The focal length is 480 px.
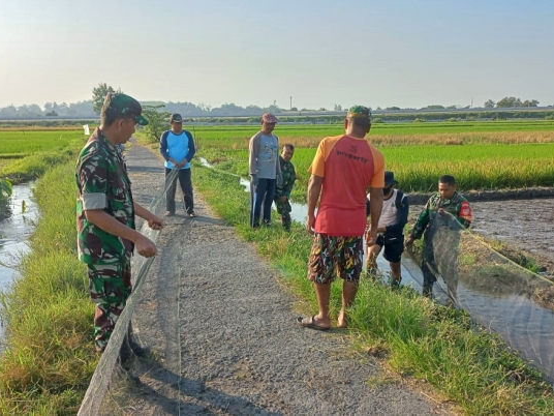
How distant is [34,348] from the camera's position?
342cm

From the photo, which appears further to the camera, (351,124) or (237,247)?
(237,247)

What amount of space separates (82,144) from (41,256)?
939 inches

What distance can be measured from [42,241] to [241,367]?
15.2ft

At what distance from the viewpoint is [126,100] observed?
269 centimetres

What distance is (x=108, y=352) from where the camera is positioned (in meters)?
2.34

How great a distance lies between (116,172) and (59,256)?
3187 millimetres

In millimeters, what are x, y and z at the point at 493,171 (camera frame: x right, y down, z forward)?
(6588, -1116, 14442)

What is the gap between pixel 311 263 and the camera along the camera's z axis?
3763 millimetres

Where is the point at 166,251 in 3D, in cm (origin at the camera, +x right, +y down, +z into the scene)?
(-105, 42, 459)

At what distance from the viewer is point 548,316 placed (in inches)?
143

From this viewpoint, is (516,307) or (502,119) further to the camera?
(502,119)

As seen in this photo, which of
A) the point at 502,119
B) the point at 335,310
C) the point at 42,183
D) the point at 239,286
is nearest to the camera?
the point at 335,310

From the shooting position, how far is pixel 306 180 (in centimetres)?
1460

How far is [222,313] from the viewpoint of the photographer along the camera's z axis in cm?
429

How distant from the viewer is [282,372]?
327 cm

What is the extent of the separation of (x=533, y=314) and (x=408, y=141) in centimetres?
2636

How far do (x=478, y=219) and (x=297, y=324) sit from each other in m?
7.91

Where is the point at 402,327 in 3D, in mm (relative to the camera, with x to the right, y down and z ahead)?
(943, 896, 3574)

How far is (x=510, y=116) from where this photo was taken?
3070 inches

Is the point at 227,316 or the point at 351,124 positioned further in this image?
the point at 227,316

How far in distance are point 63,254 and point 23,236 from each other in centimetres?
390

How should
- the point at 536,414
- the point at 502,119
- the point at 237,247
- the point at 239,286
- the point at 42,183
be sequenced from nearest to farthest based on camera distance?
the point at 536,414, the point at 239,286, the point at 237,247, the point at 42,183, the point at 502,119
